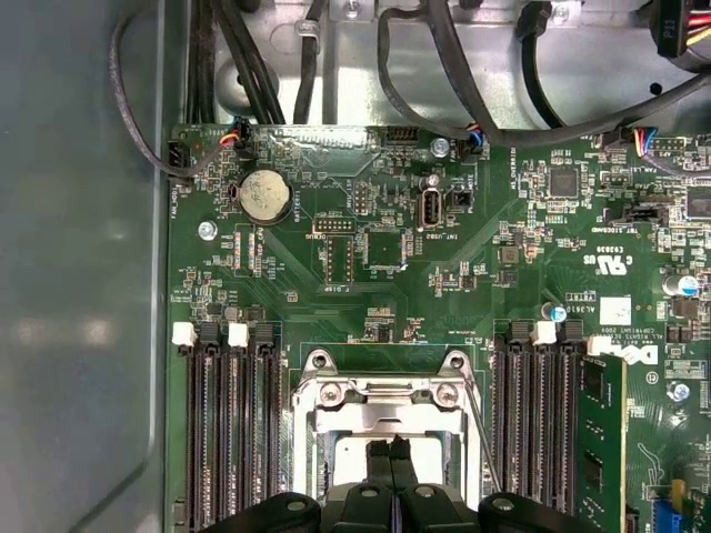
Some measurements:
Of the spot at pixel (27,260) and the spot at pixel (523,116), the more distant from the viewpoint is the spot at pixel (523,116).
Going straight from the spot at pixel (541,409) to the spot at pixel (523,116) covers 5.0 inches.
The spot at pixel (452,368) sits 7.0 inches from the camera.
distance from the spot at pixel (661,474) to the spot at pixel (650,180) is roughly 4.8 inches
The distance from the camera to the spot at pixel (650,180) comes out to 7.2 inches.
